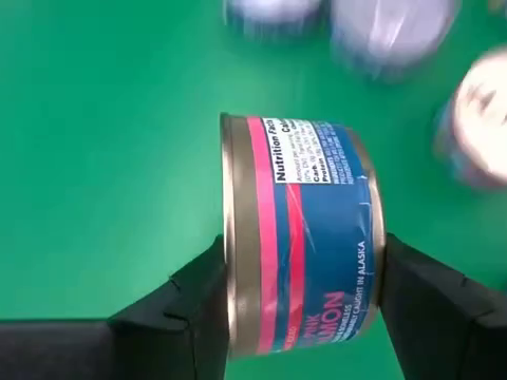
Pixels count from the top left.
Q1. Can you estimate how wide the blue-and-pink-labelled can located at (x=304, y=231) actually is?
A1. 44 mm

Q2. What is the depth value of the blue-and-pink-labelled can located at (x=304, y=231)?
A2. 90 mm

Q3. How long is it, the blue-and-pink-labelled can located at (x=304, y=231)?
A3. 70 mm

